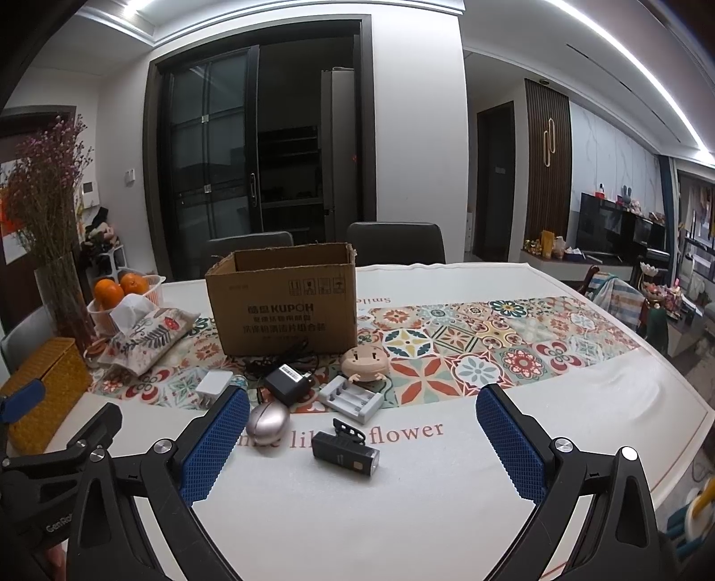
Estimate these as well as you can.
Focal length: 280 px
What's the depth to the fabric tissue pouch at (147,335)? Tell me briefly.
39.3 centimetres, roughly.
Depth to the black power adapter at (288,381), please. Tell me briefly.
34.3 centimetres from the camera.
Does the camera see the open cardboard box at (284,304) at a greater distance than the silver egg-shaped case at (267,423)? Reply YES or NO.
YES.
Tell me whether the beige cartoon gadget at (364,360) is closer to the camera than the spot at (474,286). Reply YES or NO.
YES.
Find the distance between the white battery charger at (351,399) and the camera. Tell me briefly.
The white battery charger at (351,399) sits about 34.2 centimetres away.
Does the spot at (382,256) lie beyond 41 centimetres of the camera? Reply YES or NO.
YES.
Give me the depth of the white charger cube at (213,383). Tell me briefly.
It's 33.9 centimetres away.
